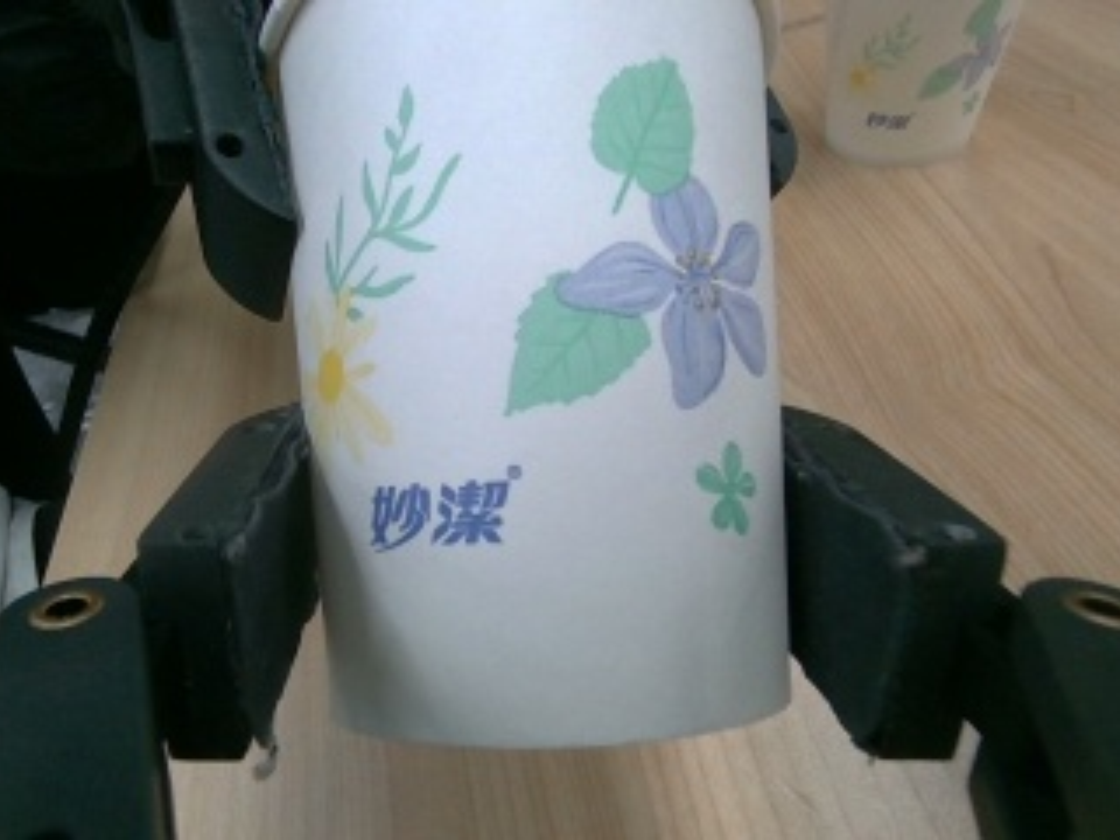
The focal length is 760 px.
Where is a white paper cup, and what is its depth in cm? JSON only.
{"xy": [537, 309], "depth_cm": 7.5}
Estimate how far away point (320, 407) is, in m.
0.088
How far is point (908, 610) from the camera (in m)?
0.069
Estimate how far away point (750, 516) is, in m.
0.080
